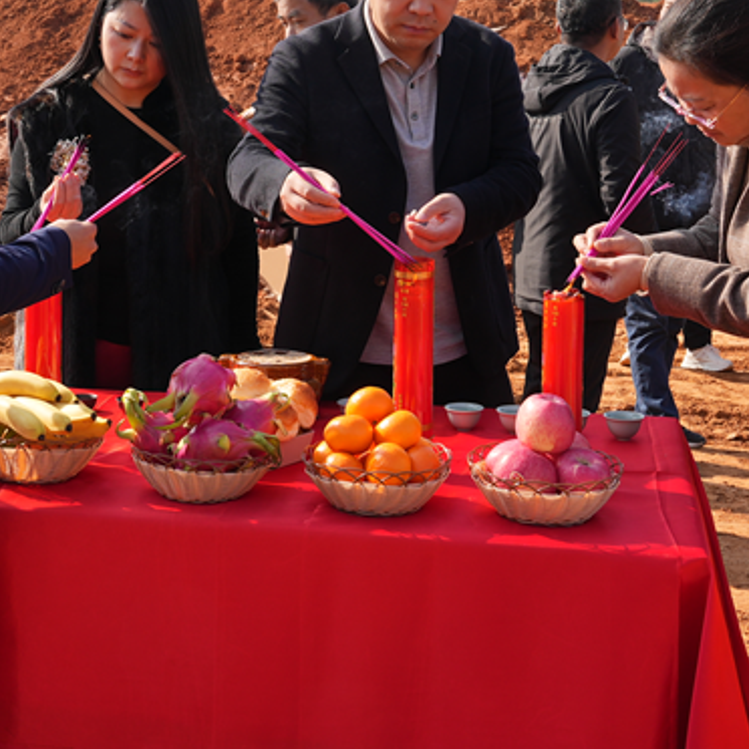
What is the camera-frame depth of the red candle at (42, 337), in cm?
245.7
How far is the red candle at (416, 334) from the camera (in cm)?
222.9
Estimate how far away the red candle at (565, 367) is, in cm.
214.3
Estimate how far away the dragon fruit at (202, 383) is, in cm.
194.1
